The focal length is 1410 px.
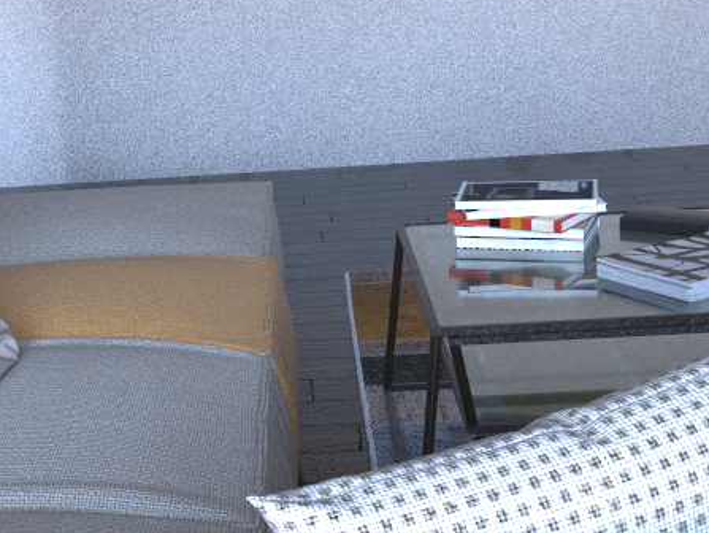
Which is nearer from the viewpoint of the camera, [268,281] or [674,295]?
[674,295]

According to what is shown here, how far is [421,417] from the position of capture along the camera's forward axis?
3.02 meters

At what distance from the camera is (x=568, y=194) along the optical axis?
2773 mm

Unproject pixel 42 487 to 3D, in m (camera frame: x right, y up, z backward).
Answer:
(-0.39, -0.28, -1.72)

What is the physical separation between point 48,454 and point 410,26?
13.7ft

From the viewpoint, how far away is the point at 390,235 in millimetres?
4661

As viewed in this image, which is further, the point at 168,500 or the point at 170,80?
the point at 170,80

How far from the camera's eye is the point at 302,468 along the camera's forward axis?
2.80 metres

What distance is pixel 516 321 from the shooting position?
231cm

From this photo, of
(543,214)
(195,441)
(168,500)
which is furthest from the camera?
(543,214)

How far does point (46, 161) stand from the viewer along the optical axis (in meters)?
5.82

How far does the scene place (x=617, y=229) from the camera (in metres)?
2.88

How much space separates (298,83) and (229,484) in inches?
162

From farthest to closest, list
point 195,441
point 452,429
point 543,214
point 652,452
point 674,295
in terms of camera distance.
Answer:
point 452,429 > point 543,214 > point 674,295 > point 195,441 > point 652,452

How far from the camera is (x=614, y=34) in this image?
580cm

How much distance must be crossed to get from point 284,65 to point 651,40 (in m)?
1.48

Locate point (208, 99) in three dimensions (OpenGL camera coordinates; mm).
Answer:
(-604, 694, -5790)

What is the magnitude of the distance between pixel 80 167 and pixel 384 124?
1.29 m

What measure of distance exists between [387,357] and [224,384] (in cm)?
99

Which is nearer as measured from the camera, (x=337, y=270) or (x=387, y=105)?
(x=337, y=270)

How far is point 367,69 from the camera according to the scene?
19.0ft

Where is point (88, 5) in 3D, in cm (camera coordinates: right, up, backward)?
(-109, 107, -567)

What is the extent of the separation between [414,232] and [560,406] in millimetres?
573
